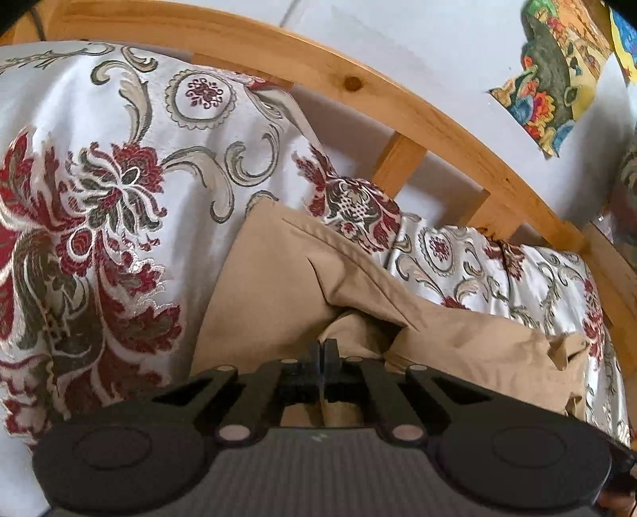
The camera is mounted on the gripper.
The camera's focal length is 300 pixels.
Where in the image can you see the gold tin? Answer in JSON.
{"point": null}
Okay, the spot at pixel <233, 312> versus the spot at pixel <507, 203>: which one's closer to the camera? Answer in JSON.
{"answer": "spot at pixel <233, 312>"}
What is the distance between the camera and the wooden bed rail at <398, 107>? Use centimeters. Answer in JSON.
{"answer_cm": 31}
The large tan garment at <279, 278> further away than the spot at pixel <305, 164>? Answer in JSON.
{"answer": false}
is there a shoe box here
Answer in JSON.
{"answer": false}
